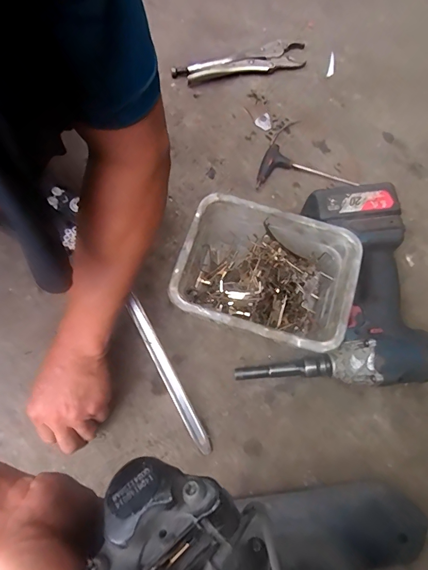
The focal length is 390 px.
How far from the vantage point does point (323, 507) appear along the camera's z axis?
1.398 ft

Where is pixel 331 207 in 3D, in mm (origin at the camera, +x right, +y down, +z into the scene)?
(147, -96, 489)

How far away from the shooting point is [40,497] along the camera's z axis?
0.678 ft

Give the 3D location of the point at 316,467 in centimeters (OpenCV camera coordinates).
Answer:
(11.8, 21.0, 45.1)

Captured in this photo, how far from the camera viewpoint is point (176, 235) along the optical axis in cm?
55.4

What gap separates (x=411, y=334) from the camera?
0.466 m

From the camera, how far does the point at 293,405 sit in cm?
48.8

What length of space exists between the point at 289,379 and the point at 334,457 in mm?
102

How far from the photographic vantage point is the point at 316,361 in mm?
469

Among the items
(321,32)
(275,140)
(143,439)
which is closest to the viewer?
(143,439)

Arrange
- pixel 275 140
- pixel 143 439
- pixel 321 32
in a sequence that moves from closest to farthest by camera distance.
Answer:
pixel 143 439
pixel 275 140
pixel 321 32

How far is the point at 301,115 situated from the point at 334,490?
21.37 inches

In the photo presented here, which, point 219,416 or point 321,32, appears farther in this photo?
point 321,32

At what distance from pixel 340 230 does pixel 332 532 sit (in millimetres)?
325

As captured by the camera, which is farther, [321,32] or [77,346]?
[321,32]

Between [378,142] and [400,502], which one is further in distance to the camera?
[378,142]

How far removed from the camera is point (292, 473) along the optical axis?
447 millimetres

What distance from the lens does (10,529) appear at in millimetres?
189

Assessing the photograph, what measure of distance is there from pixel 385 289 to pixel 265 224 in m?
0.168

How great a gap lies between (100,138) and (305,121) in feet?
1.463

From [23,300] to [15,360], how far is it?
78 millimetres

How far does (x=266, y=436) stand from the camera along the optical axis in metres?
0.469

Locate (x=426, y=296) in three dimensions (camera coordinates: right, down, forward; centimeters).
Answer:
(29.2, 1.6, 53.7)
